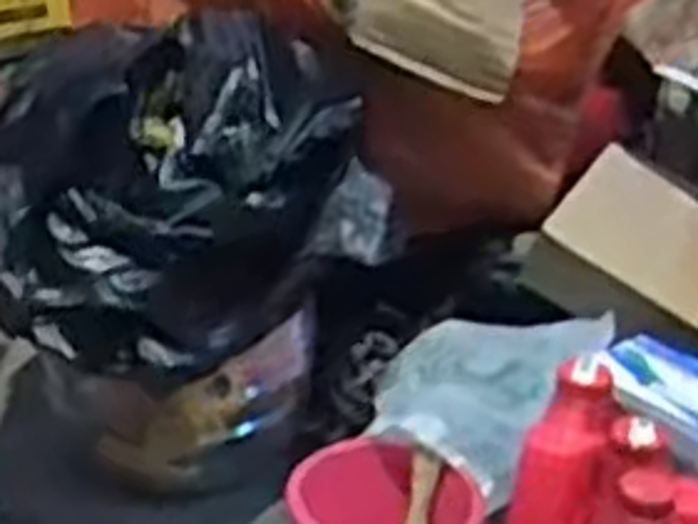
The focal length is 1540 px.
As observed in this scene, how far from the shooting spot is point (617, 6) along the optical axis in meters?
1.445

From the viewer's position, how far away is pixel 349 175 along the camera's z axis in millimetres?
1289

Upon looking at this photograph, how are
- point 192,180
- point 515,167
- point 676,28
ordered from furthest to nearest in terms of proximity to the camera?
point 676,28 → point 515,167 → point 192,180

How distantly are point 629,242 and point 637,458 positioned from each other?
0.298 metres

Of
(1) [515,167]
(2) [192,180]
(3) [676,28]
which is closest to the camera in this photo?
(2) [192,180]

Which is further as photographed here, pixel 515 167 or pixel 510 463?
pixel 515 167

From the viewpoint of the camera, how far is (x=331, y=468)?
1.256 meters

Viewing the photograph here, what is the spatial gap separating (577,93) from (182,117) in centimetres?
46.3

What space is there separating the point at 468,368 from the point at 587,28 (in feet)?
1.145

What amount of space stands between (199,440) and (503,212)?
0.355 meters

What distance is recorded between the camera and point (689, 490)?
3.825ft

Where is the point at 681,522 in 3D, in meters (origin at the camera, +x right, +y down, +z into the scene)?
(0.243, 0.191, 1.140)

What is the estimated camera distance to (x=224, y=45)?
4.278 feet

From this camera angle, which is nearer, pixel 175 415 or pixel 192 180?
pixel 192 180

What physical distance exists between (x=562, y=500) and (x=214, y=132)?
0.408m

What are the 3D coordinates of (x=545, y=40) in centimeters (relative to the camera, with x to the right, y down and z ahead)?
(17.5, -19.8, 140.4)

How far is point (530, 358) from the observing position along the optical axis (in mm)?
1365

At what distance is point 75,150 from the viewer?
123.5cm

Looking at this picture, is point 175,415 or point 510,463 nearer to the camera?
point 510,463

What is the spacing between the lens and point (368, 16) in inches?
54.16

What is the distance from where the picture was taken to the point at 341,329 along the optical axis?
1.593m

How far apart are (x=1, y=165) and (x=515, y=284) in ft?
1.654

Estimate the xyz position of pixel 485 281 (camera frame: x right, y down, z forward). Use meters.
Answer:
(0.132, 0.020, 1.506)
